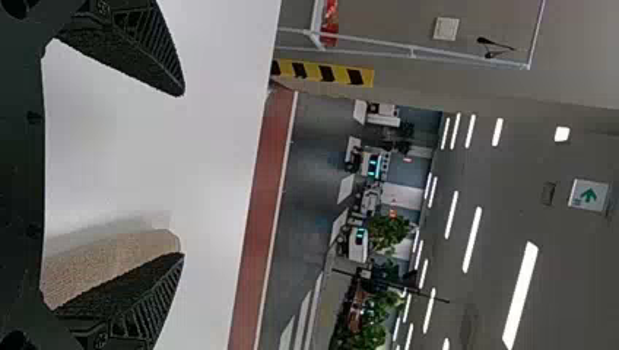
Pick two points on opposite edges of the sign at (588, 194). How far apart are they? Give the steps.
True size ~ 21.7 cm
Opposite edges: (586, 208), (591, 181)
Size in the image = sqrt((591 - 586)**2 + (208 - 181)**2) = 27 px
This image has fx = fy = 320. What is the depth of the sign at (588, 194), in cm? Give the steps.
Distance from the camera = focal length * true size / size in the image = 320 * 21.7 / 27 = 257.2 cm
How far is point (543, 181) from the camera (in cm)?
360.8
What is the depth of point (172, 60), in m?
0.176
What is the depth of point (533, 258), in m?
3.427
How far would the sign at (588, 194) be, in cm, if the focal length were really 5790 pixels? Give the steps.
Distance from the camera = focal length * true size / size in the image = 5790 * 21.7 / 27 = 4653.4 cm
